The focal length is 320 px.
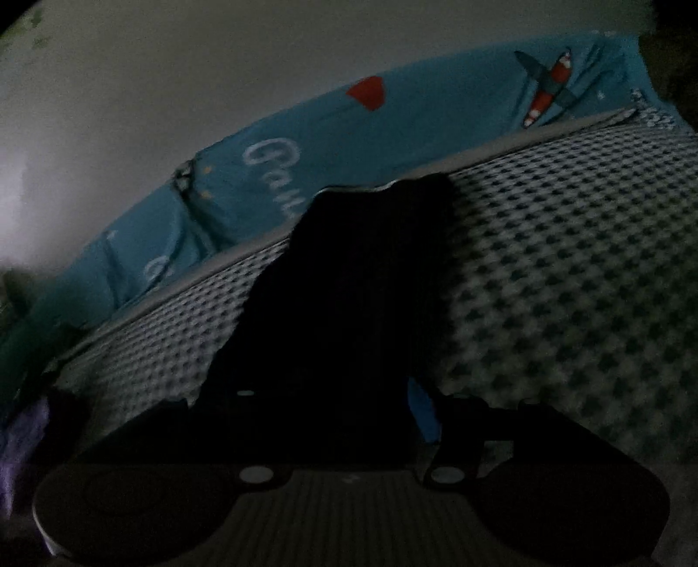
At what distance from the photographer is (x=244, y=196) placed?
47.2 centimetres

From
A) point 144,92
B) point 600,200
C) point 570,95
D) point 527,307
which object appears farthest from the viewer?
point 144,92

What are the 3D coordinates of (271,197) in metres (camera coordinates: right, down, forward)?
(-0.123, -0.162, 0.474)

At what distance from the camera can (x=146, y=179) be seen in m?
0.53

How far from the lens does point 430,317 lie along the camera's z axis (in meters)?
0.27

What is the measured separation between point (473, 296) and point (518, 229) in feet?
0.32

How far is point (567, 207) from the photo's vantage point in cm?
28.1

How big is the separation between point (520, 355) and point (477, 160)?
323 mm

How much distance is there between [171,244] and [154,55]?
37.3 cm

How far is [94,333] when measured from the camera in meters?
0.57

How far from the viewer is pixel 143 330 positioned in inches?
19.09

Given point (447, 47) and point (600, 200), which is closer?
point (600, 200)

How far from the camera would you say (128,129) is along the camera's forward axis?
456 mm

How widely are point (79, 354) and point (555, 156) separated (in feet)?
3.33

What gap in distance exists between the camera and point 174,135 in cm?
48.8

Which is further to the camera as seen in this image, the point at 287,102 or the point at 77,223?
the point at 77,223

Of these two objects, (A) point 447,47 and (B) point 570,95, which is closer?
(B) point 570,95

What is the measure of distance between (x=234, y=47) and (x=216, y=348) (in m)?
0.50

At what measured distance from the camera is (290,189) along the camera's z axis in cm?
46.9

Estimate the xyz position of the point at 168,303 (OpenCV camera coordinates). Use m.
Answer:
(-0.321, 0.002, 0.509)

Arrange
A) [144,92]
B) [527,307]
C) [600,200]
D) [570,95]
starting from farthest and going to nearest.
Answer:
[144,92]
[570,95]
[600,200]
[527,307]

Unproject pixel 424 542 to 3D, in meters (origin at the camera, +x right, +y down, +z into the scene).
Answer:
(0.011, 0.037, 0.039)

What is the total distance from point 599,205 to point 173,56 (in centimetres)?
68.6
